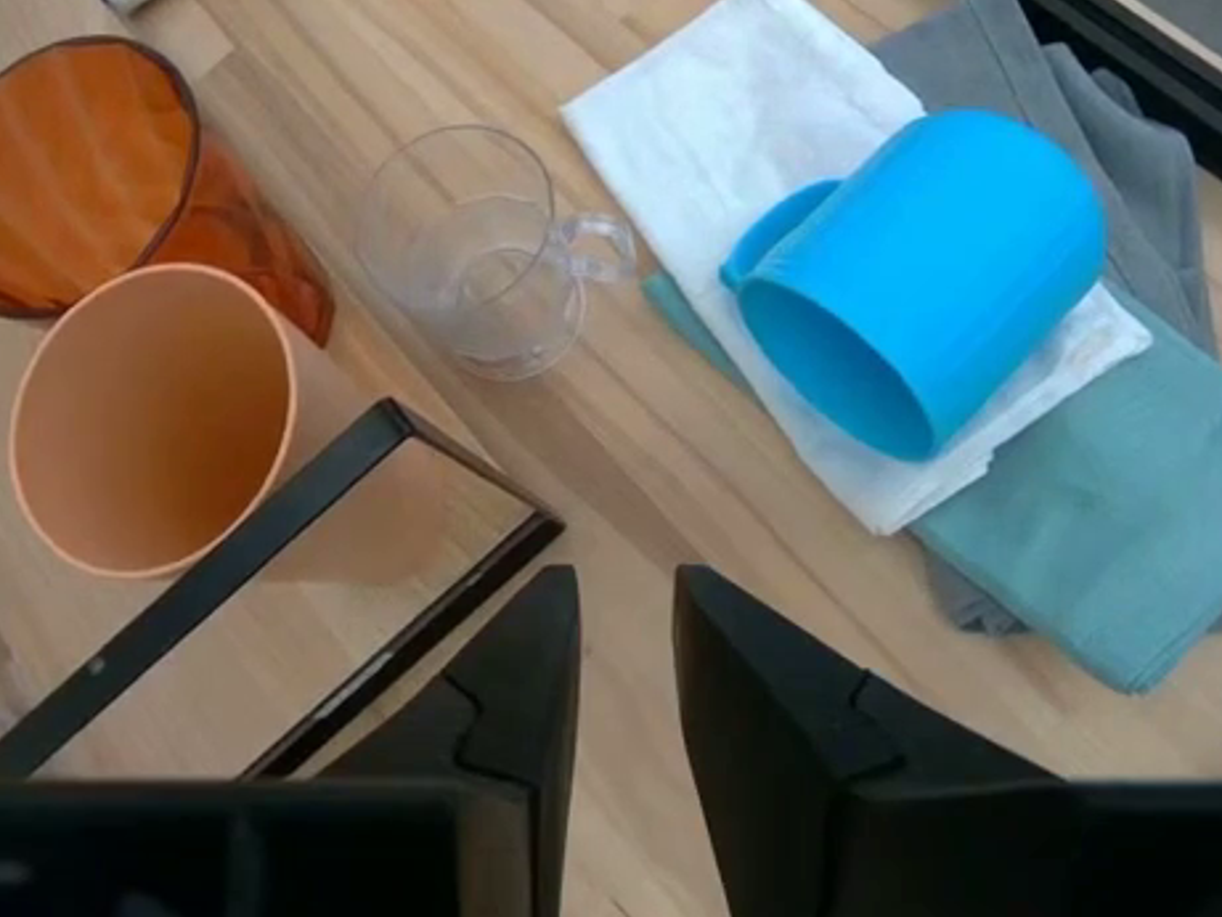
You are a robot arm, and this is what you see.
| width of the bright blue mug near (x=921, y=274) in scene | 4.3 inches |
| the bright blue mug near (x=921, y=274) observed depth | 9.7 inches |
